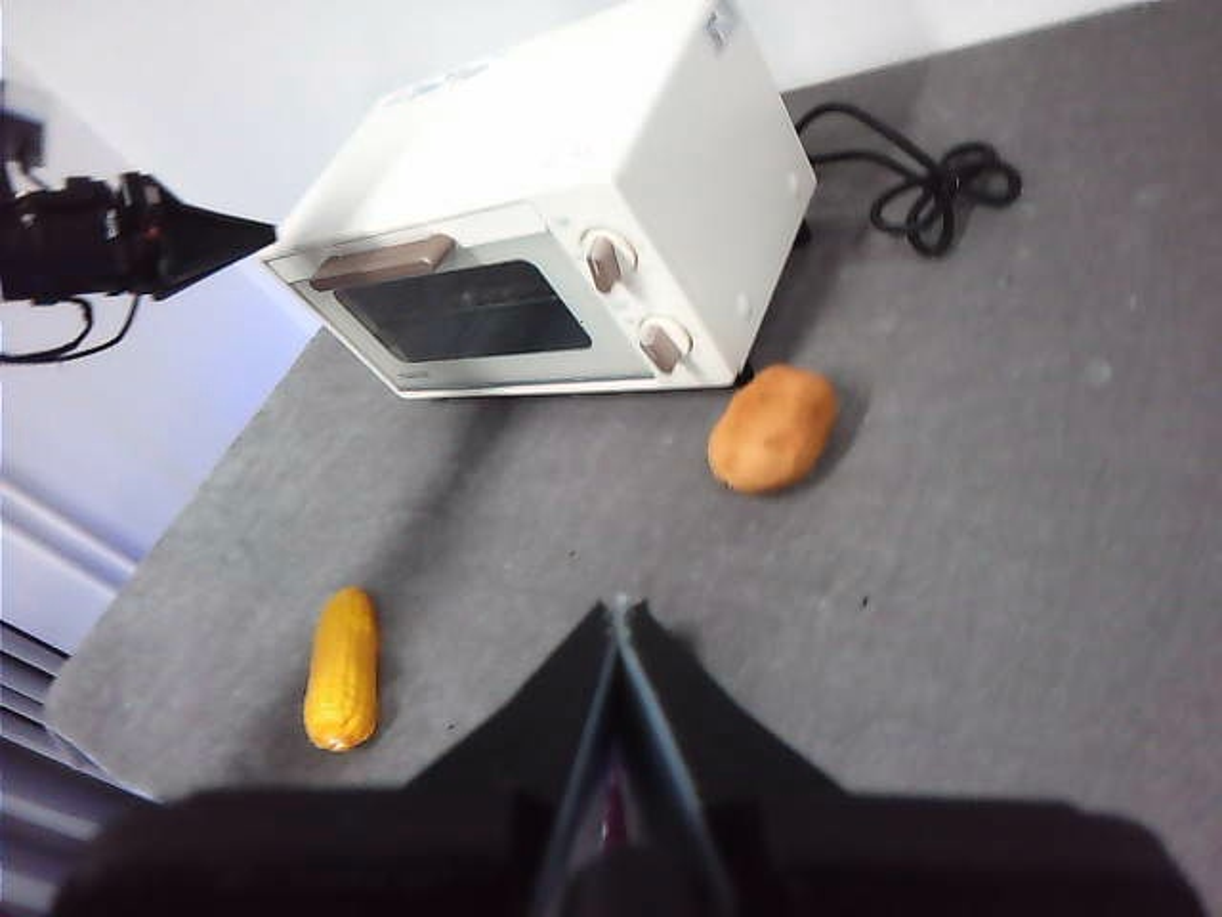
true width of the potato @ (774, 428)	6cm
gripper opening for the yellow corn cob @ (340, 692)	4cm
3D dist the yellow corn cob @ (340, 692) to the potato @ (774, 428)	34cm
